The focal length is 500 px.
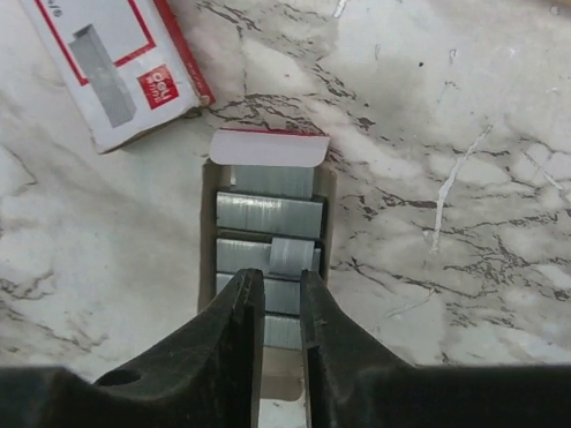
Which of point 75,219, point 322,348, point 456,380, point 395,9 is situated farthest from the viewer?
point 75,219

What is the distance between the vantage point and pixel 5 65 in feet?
0.544

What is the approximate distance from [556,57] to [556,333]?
9.0 cm

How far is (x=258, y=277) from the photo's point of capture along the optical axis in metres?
0.134

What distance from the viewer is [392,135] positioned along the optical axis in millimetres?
153

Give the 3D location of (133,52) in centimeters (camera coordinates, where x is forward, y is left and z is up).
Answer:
(14.2, 4.3, 4.5)

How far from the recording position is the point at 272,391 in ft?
0.604

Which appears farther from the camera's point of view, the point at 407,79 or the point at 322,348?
the point at 407,79

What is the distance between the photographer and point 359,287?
6.76 inches

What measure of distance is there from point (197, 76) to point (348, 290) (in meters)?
0.086

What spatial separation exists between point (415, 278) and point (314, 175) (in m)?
0.050

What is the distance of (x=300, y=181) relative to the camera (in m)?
0.155

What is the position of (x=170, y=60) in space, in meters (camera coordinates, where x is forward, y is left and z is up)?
(0.141, 0.032, 0.043)

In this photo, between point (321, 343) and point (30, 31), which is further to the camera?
point (30, 31)

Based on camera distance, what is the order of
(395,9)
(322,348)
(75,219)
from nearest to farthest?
(322,348)
(395,9)
(75,219)

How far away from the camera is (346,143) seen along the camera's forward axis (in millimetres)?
156

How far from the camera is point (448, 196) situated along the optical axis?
0.513ft

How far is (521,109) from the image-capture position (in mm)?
145

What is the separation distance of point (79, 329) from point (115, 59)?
0.356 feet

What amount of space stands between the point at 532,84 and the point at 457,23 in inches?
1.11

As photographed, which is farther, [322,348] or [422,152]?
[422,152]

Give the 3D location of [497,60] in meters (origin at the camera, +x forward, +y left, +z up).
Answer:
(0.142, -0.061, 0.044)

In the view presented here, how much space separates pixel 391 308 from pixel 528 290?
45 millimetres
